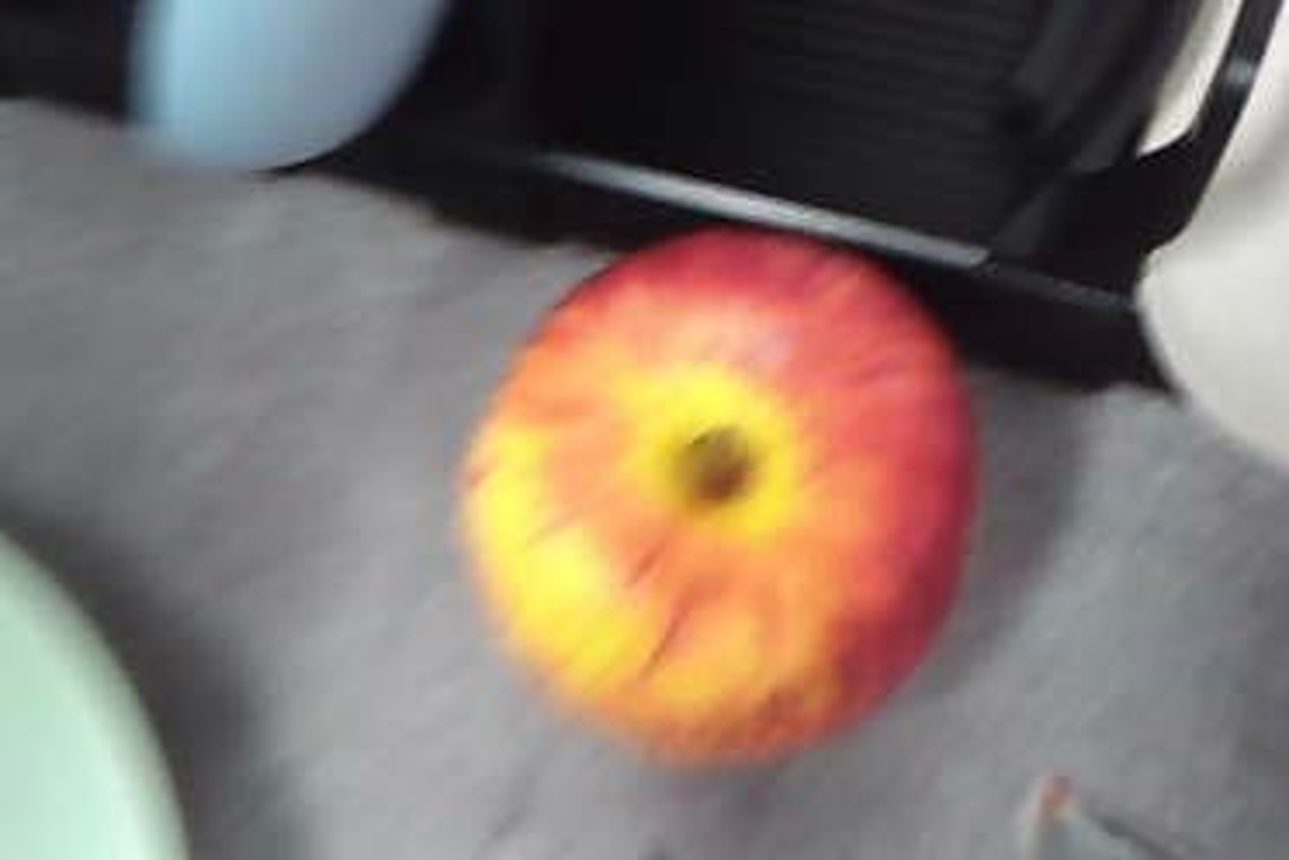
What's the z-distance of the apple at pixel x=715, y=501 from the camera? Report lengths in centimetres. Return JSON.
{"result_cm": 19.9}

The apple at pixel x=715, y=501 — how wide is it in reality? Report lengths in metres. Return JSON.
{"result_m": 0.065}

